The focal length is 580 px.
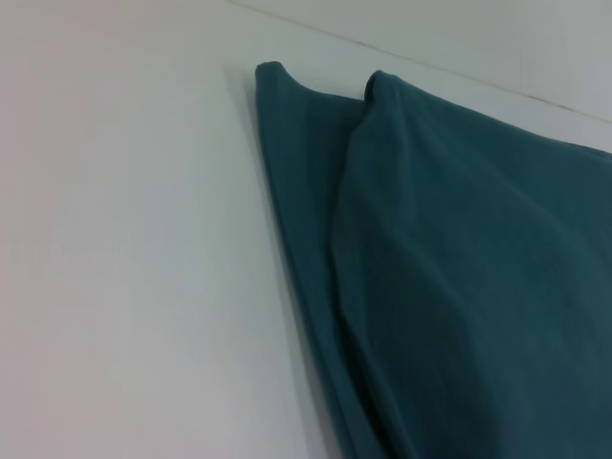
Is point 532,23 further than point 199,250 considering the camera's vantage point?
Yes

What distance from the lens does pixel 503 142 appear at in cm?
35.8

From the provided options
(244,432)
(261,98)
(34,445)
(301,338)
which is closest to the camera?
(34,445)

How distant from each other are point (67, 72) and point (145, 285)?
0.103 metres

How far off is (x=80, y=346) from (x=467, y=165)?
22.4cm

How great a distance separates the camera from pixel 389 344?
22.9 cm

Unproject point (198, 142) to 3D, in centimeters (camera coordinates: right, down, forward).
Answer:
(-4.4, -4.0, 25.3)

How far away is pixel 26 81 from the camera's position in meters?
0.231

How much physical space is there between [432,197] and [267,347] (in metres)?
0.127

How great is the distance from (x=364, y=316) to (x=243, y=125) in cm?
10.6

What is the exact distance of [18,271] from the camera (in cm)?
18.7

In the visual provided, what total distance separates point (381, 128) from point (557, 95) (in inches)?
8.62

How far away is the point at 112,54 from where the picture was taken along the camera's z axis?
0.260m

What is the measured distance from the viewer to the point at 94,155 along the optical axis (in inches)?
8.87

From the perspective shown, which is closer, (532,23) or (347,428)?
(347,428)

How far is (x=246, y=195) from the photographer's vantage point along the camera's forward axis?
24.8cm

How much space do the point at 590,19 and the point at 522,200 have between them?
1.164ft

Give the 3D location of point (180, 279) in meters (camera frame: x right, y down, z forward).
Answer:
(-0.043, 0.017, 0.211)

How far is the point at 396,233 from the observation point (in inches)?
9.99

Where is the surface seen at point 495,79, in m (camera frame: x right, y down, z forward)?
(0.137, -0.108, 0.411)

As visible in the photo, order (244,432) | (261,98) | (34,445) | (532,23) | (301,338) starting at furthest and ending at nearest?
1. (532,23)
2. (261,98)
3. (301,338)
4. (244,432)
5. (34,445)

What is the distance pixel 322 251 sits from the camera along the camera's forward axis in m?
0.245

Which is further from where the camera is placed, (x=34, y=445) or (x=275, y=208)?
(x=275, y=208)
